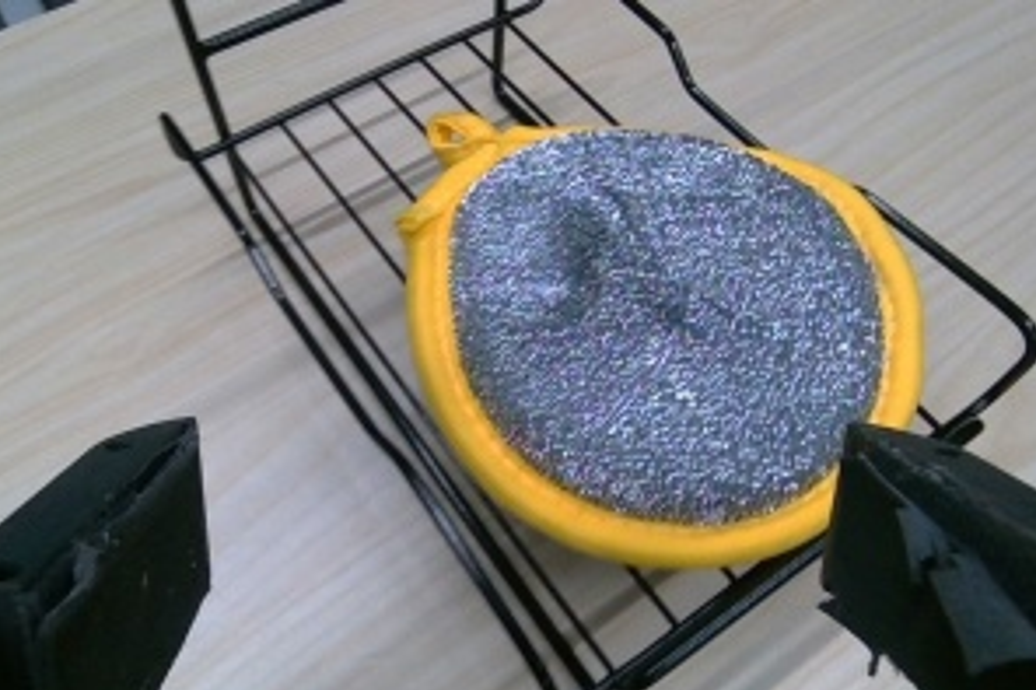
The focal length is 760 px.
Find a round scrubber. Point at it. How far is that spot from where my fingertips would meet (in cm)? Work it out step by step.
Where the fingertips would meet: at (513, 471), depth ≈ 11.4 cm
Round scrubber: at (666, 309), depth ≈ 17.3 cm
Ahead = object depth − fingertip depth = 17.3 − 11.4 = 5.9 cm
Right of the fingertips ≈ 4.0 cm
Down from the fingertips ≈ -3.3 cm
Straight-line distance = √(ahead² + right² + down²) = √(5.9² + 4.0² + (-3.3)²) = 7.9 cm
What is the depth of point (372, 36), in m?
0.304
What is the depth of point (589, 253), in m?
0.179
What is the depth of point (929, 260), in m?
0.251
